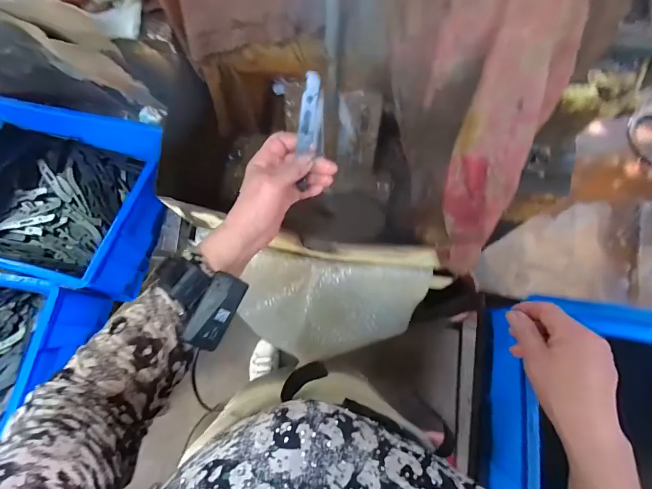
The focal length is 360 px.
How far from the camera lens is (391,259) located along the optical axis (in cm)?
57.7

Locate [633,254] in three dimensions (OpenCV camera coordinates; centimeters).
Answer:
(119.0, 3.8, 137.5)

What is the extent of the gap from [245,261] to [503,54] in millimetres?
390

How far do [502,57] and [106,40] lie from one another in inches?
20.41

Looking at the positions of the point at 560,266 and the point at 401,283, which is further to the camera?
the point at 560,266

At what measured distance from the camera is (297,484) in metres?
0.202

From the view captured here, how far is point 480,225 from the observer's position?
0.474 metres

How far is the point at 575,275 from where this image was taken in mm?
1361

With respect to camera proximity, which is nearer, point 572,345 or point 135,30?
point 572,345

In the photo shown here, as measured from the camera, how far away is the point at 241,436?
0.231m

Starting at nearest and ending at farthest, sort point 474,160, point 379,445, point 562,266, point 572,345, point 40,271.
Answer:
point 379,445
point 572,345
point 474,160
point 40,271
point 562,266

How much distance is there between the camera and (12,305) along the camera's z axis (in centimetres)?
65.9

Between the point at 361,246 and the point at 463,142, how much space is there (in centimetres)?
21.5

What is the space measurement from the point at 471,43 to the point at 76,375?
0.536 metres

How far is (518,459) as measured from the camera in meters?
0.503

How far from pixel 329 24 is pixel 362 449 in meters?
0.445

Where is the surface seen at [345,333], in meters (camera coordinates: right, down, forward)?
(0.035, 0.157, 0.629)

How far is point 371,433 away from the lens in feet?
0.800

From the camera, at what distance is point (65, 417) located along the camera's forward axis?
0.823ft

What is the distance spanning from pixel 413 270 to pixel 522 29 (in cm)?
34.6

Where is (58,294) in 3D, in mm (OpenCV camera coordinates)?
(-397, 75, 527)

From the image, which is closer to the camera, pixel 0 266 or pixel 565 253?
pixel 0 266

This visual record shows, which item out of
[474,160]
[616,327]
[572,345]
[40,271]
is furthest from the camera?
[616,327]
